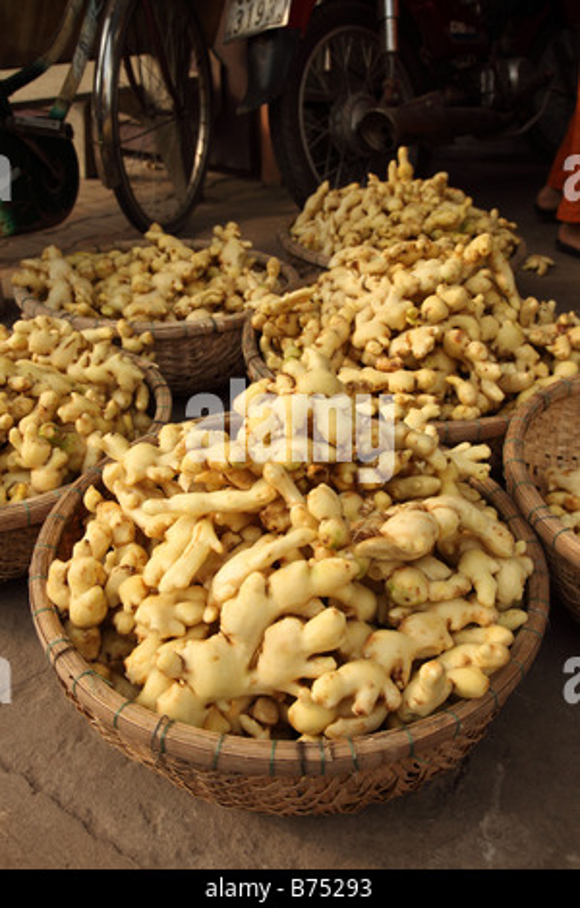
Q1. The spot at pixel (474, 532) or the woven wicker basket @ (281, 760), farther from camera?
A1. The spot at pixel (474, 532)

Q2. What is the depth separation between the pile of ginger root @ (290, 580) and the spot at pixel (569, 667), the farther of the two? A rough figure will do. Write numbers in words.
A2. Two hundred fifty-four millimetres

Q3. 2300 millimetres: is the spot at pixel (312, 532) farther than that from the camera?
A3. No

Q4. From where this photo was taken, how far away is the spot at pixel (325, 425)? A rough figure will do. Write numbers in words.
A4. One thousand one hundred ninety-five millimetres

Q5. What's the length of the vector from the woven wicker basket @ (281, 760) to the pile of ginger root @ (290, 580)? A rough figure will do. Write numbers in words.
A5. One hundred sixty-three millimetres

